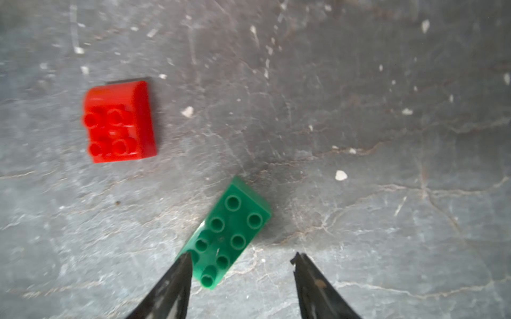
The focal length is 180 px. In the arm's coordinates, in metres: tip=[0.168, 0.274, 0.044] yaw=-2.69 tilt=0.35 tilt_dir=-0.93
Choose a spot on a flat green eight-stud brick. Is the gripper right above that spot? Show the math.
Flat green eight-stud brick: pixel (226, 234)
Going straight down, the gripper lands at: (248, 251)
Gap right in the picture ≈ -0.013 m
Gap up in the picture ≈ 0.008 m
Picture right, in the arm's axes = (cos(yaw), sin(yaw)) = (cos(-2.69), sin(-2.69)) = (-0.900, -0.436)
Picture up, in the arm's axes = (-sin(yaw), cos(yaw)) = (0.436, -0.900)
Move = gap right × picture right + gap up × picture up = -0.013 × (-0.900, -0.436) + 0.008 × (0.436, -0.900) = (0.015, -0.002) m
Target = tip + move = (0.168, 0.274) + (0.015, -0.002) = (0.183, 0.272) m
Distance to move = √(0.015² + (-0.002)²) = 0.015 m
Lined up (within 0.02 m)? 0.015 < 0.02, so yes
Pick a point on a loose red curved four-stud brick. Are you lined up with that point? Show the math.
Loose red curved four-stud brick: pixel (119, 121)
Going straight down, the gripper lands at: (248, 251)
Gap right in the picture ≈ -0.077 m
Gap up in the picture ≈ 0.070 m
Picture right, in the arm's axes = (cos(yaw), sin(yaw)) = (cos(-2.69), sin(-2.69)) = (-0.900, -0.436)
Picture up, in the arm's axes = (-sin(yaw), cos(yaw)) = (0.436, -0.900)
Move = gap right × picture right + gap up × picture up = -0.077 × (-0.900, -0.436) + 0.070 × (0.436, -0.900) = (0.100, -0.029) m
Target = tip + move = (0.168, 0.274) + (0.100, -0.029) = (0.268, 0.245) m
Distance to move = √(0.100² + (-0.029)²) = 0.104 m
Lined up (within 0.02 m)? 0.104 ≥ 0.02, so no
